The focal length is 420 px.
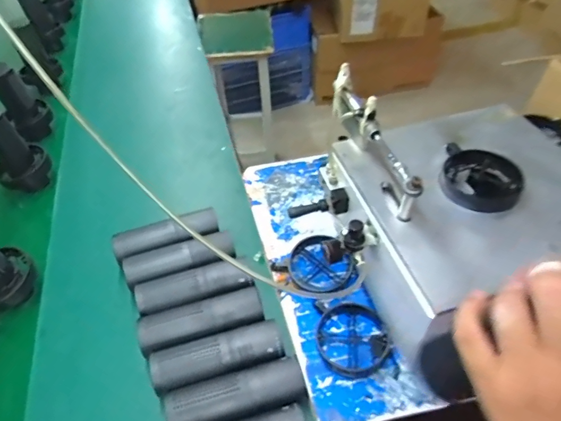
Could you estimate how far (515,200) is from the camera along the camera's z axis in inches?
20.28

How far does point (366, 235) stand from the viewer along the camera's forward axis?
55.4cm

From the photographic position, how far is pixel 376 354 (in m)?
0.57

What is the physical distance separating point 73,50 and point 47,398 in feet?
3.73

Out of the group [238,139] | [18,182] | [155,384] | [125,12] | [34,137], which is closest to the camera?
[155,384]

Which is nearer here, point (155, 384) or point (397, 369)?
point (155, 384)

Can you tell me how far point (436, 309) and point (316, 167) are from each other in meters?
0.44

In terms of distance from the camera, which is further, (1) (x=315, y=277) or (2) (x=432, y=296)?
(1) (x=315, y=277)

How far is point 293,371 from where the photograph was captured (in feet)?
1.65

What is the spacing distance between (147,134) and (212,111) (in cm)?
22.0

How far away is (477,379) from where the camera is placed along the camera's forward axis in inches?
9.76

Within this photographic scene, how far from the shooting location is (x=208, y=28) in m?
1.56

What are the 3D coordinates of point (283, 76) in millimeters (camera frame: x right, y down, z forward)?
(14, -665, 2092)

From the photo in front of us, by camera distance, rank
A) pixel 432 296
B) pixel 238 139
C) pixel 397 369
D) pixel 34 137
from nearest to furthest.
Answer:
pixel 432 296 → pixel 397 369 → pixel 34 137 → pixel 238 139

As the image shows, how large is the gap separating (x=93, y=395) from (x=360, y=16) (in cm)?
170.9

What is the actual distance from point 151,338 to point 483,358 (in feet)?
1.36

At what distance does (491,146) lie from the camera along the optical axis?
23.57 inches

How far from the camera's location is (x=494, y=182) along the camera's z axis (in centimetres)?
57.3

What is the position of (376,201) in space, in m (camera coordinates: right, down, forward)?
(0.128, -0.012, 0.561)

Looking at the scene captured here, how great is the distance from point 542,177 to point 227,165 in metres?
0.54

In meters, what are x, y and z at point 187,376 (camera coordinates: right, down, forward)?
(-0.111, 0.199, 0.506)

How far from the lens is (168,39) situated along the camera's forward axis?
4.335ft

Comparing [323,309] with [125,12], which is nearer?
[323,309]
